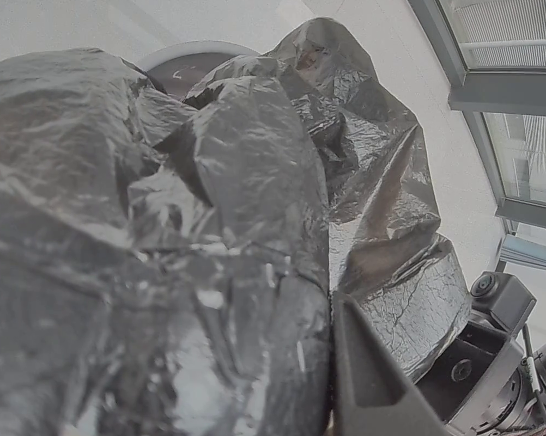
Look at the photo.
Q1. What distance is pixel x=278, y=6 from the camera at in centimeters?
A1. Approx. 43.6cm

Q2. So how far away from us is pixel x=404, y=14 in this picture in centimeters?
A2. Approx. 62.2cm

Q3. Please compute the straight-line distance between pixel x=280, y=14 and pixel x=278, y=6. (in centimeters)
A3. Approx. 1.7cm

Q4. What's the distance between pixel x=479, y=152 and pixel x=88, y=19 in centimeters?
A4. Approx. 164.2cm

